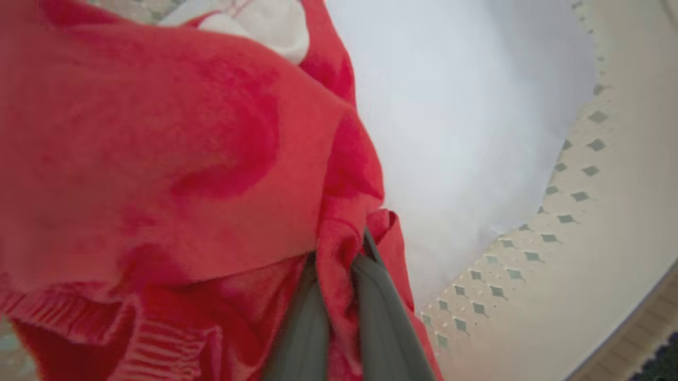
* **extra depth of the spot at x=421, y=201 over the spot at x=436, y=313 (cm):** 2.7
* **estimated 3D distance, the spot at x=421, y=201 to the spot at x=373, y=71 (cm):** 7.9
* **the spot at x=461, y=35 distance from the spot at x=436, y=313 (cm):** 14.4
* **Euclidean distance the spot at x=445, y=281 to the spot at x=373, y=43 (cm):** 13.4
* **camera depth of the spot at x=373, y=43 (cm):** 13.5
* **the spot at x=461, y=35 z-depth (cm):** 13.1
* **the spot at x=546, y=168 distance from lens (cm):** 12.5
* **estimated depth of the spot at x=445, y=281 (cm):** 14.0
